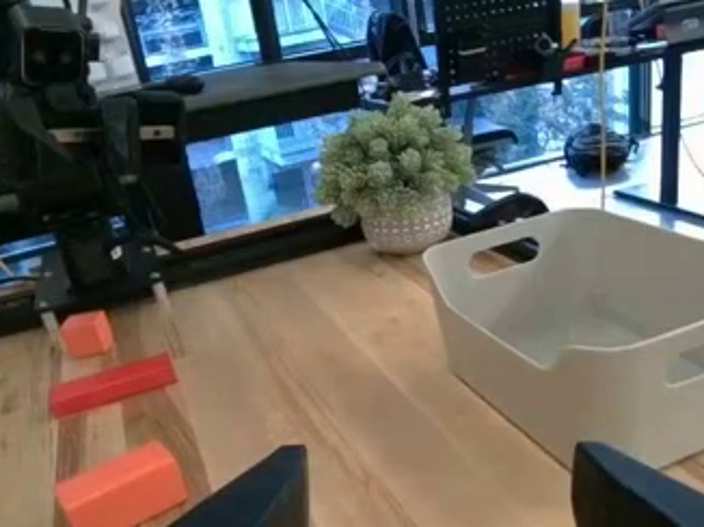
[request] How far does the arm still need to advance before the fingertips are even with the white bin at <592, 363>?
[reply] 20.2 centimetres
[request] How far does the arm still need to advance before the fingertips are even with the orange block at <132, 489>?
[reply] 22.7 centimetres
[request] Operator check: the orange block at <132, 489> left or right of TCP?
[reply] left
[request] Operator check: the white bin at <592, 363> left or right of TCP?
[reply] right
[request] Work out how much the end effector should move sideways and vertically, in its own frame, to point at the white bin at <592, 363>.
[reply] right by 8.4 centimetres, down by 6.2 centimetres
